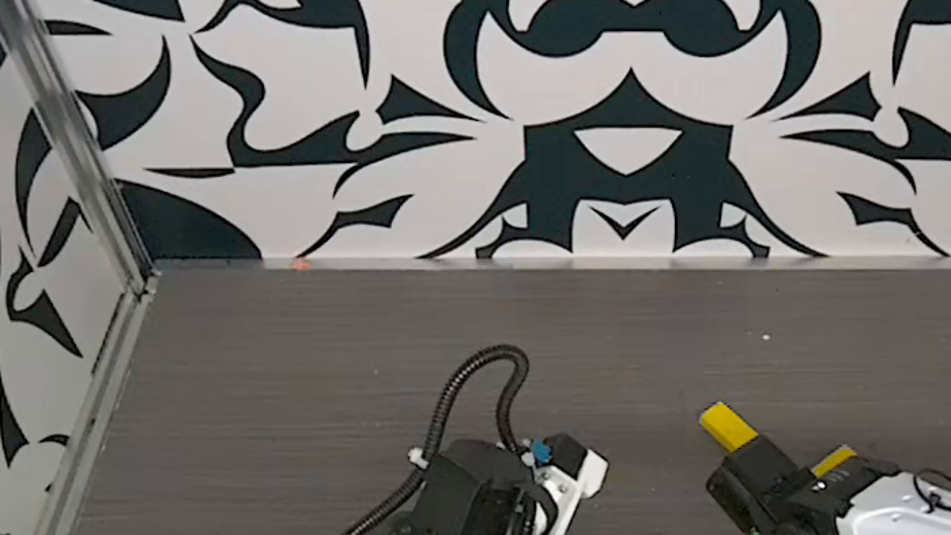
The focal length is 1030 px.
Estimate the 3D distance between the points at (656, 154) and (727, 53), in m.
0.142
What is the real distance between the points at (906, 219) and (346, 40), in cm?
67.2
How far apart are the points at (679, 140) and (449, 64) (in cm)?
26.4
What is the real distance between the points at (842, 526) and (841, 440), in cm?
40.7
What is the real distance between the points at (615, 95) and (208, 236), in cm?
51.6
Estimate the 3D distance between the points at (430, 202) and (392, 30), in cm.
22.6
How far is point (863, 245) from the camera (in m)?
1.259
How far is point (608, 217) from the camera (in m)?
1.224
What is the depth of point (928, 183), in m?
1.191
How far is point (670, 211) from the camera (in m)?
1.217
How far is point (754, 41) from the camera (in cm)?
105.0
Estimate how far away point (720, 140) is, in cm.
114.9
